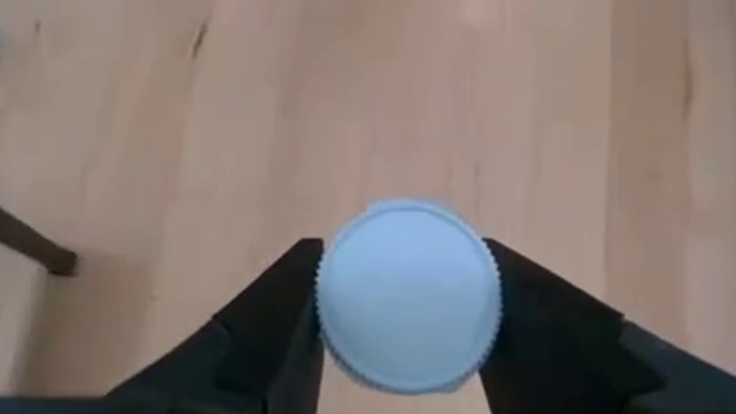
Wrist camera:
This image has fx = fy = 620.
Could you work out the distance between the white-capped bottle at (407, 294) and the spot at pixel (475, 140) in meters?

Roughly 0.273 metres.

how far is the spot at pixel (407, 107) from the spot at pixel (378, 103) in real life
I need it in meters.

Roughly 0.016 metres.

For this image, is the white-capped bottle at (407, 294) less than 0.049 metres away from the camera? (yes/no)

No.

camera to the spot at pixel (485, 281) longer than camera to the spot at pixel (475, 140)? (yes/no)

No.

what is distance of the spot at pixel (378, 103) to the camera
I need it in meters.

Roughly 0.346 metres.

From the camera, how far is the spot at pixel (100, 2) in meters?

Roughly 0.331 metres.

